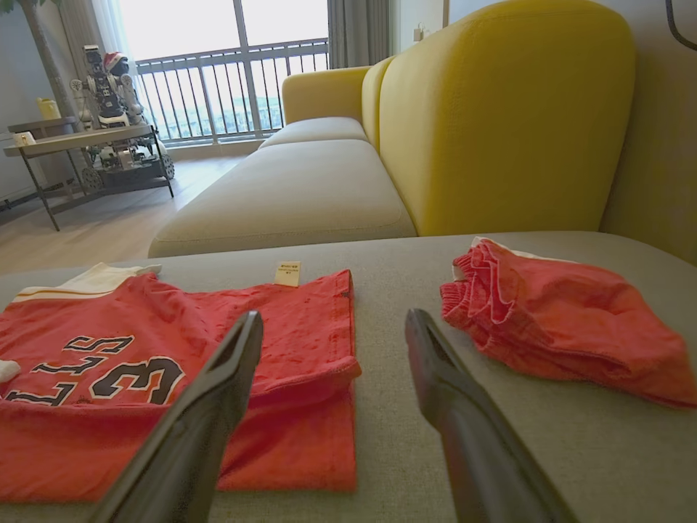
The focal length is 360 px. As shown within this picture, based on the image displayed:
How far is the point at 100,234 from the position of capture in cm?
185.0

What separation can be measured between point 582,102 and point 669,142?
0.433ft

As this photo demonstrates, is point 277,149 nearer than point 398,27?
Yes

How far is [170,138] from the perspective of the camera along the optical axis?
3988mm

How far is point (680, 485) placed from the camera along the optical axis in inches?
7.51

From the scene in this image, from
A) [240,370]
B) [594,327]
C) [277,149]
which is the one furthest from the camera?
[277,149]

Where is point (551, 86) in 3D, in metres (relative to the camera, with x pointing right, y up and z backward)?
(0.308, 0.265, -0.577)

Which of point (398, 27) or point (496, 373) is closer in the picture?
point (496, 373)

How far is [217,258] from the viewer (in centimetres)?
49.2

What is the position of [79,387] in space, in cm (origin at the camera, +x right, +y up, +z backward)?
(-21.6, -10.1, -26.5)

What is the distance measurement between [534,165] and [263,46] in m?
3.82

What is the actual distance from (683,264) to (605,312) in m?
0.25

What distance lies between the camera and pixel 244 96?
3.86m

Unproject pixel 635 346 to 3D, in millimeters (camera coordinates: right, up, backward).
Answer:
(189, -56, -237)

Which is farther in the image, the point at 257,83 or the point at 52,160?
the point at 257,83

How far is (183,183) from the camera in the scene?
280.2 cm

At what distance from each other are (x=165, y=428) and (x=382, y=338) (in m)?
0.25

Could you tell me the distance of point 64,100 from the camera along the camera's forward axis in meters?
2.95

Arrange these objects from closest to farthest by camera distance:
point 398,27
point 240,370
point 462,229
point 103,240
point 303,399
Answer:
point 240,370 < point 303,399 < point 462,229 < point 103,240 < point 398,27

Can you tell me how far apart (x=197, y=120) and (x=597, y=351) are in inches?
173.59

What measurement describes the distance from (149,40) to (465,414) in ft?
15.38

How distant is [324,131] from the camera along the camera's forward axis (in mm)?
1993

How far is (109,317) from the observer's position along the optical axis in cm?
34.9
